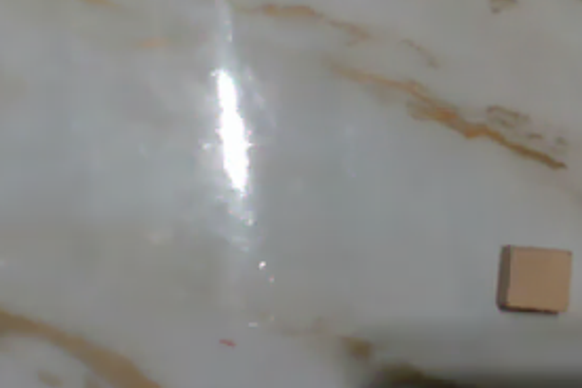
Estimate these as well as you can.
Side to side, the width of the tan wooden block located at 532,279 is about 1 in.
